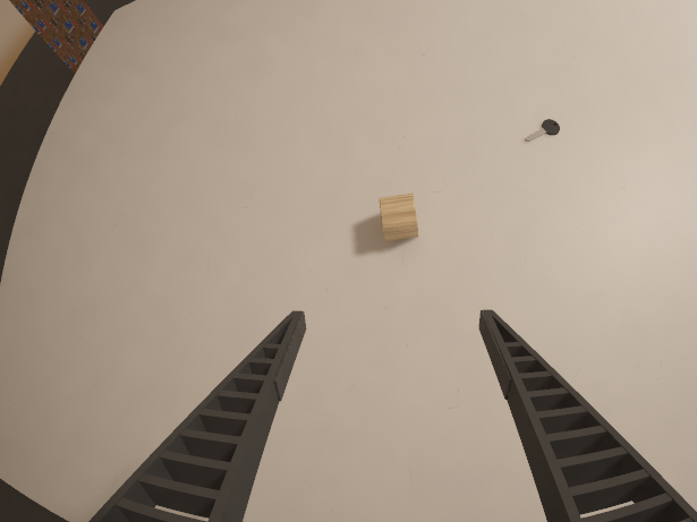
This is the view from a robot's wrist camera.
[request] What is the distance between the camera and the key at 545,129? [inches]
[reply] about 14.6 in
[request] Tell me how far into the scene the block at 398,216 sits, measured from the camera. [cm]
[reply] about 34.0 cm
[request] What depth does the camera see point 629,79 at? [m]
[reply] about 0.374 m
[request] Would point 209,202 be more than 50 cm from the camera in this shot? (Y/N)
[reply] N
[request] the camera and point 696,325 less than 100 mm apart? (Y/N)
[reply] N
